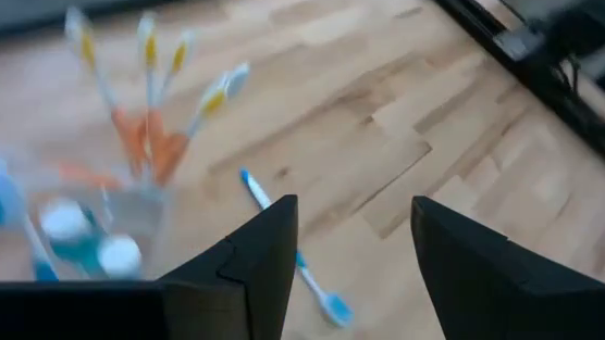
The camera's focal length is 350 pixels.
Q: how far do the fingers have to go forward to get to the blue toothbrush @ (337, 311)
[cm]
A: 16.6 cm
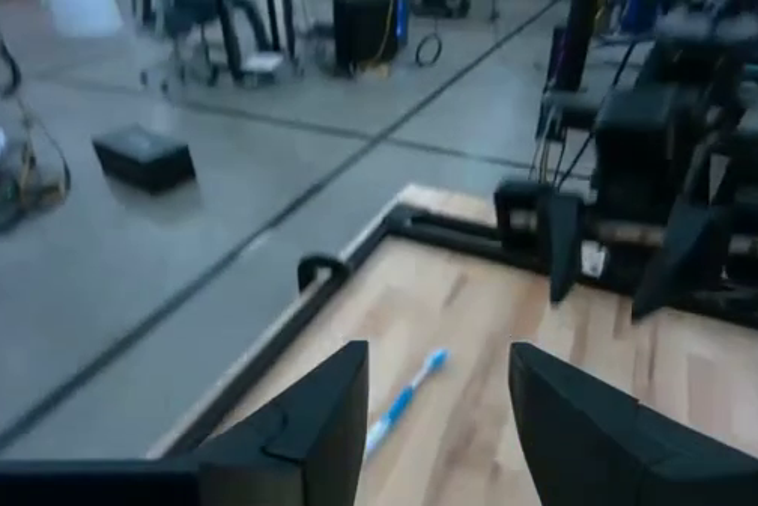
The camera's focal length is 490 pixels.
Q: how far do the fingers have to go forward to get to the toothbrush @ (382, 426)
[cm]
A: 32.3 cm
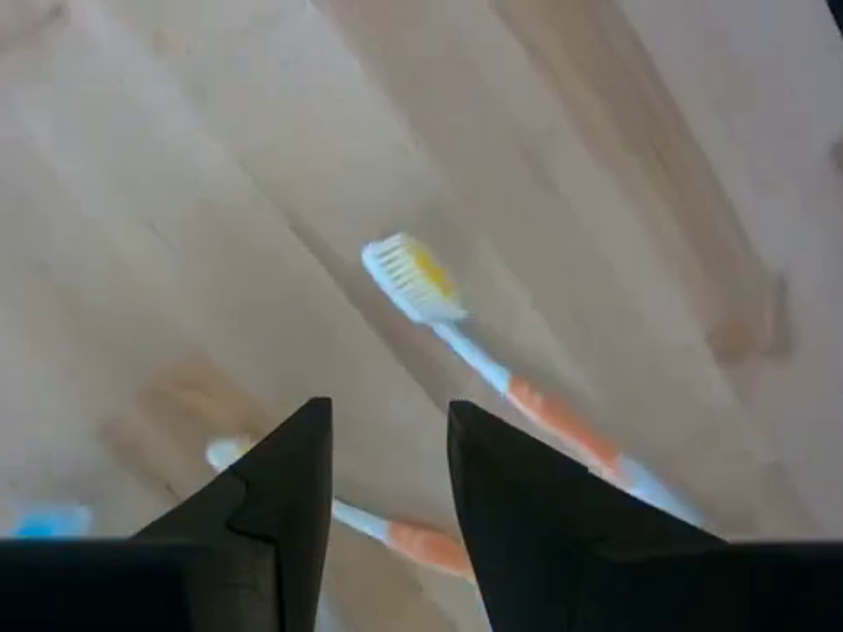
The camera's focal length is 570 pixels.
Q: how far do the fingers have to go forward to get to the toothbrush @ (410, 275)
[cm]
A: 6.7 cm
